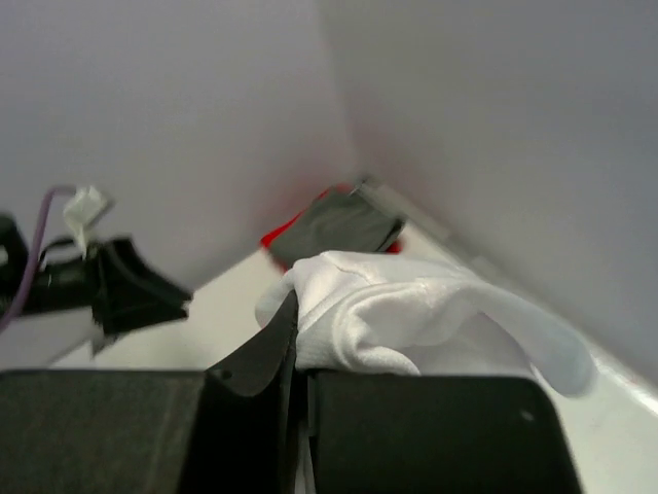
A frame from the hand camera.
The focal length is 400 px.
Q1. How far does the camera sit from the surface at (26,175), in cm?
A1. 64.9 cm.

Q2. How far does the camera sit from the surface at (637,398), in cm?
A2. 51.2 cm.

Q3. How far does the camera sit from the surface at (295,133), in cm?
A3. 86.2 cm.

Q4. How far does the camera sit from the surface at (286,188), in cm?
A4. 92.6 cm.

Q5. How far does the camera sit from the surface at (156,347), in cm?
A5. 80.4 cm.

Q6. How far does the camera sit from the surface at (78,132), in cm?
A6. 65.7 cm.

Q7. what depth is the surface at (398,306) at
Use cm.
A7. 11.7 cm.

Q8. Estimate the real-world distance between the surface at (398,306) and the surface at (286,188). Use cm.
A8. 83.5 cm.

